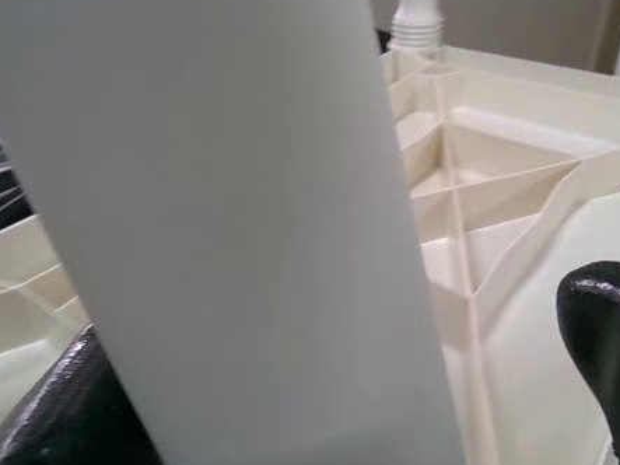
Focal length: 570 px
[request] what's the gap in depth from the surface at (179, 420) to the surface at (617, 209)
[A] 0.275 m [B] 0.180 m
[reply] A
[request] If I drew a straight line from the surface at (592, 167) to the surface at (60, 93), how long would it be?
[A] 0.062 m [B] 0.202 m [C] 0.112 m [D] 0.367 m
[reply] D
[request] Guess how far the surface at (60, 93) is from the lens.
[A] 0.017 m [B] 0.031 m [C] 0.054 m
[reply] C
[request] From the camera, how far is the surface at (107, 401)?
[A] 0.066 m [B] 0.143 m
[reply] A
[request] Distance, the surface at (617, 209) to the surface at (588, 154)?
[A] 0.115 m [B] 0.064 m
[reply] B
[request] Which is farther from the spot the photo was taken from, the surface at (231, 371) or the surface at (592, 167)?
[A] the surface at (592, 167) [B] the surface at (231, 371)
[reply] A
